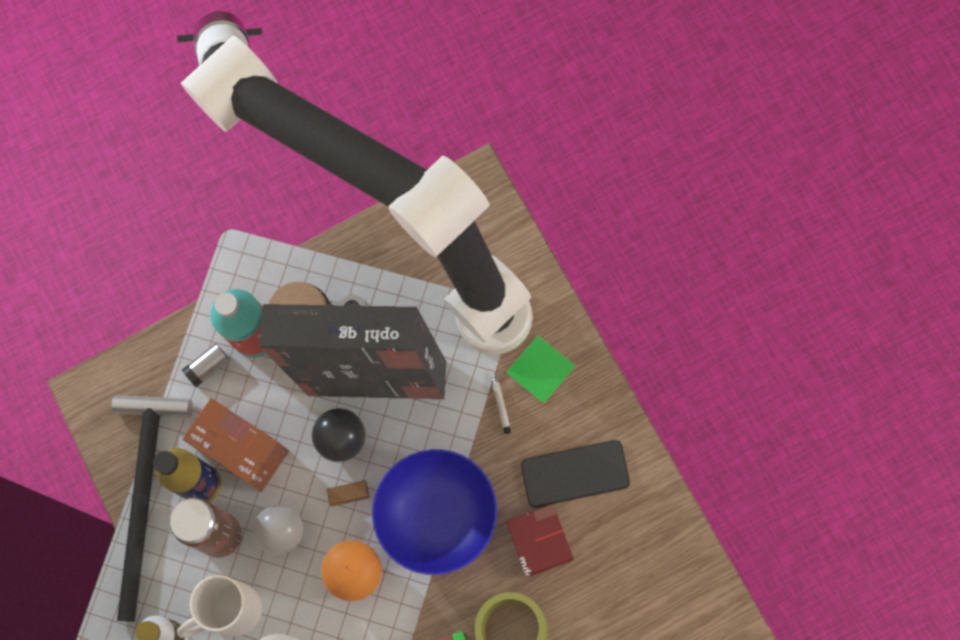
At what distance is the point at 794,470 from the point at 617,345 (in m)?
0.41

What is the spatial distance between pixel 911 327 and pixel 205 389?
1.44 m

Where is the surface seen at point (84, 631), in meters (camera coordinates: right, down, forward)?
(-0.545, 0.429, 2.257)

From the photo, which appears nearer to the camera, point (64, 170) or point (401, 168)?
point (401, 168)

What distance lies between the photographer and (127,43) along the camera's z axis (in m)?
3.44

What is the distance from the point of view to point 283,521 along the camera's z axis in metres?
2.20

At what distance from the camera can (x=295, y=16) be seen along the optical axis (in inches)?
134.58

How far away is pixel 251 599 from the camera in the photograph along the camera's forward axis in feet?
7.17

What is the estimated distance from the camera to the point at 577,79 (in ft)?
10.87

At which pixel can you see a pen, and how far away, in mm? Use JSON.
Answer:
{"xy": [501, 405], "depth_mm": 2266}

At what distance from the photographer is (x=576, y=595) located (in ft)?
7.21

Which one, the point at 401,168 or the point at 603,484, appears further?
the point at 603,484

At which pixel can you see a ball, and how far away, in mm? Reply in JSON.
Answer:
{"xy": [338, 435], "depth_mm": 2214}

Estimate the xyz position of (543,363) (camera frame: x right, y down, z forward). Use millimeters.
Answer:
(89, 61, 2283)

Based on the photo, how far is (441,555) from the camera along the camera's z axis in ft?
7.28

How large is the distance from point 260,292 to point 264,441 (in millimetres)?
244

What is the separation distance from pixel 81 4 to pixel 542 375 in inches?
66.77

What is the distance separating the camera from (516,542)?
2199 mm
